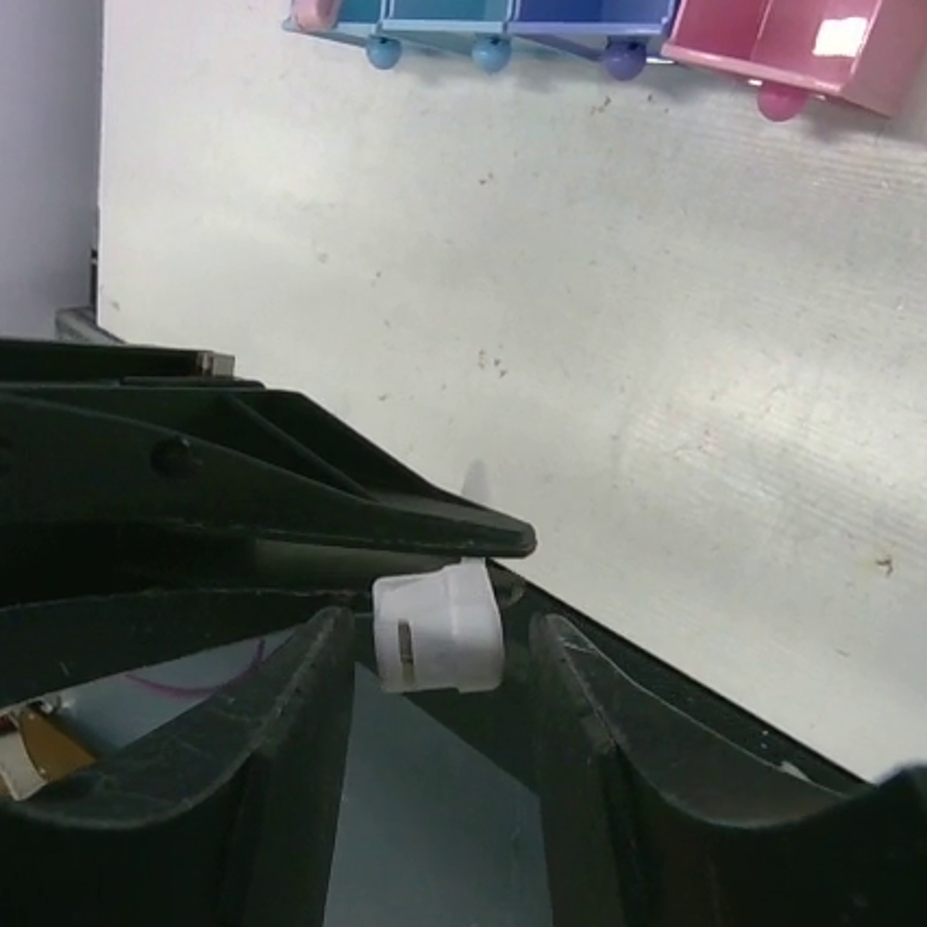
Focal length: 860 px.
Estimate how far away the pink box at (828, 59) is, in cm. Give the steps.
True span ≈ 10.0 cm
Edge pixels: (673, 59), (921, 59)
Span in the image = 921 - 673 = 248 px
Distance = focal length · true span / span in the image = 860 · 10.0 / 248 = 34.7 cm
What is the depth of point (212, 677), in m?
0.779
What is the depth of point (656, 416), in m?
0.449
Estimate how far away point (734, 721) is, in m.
0.460
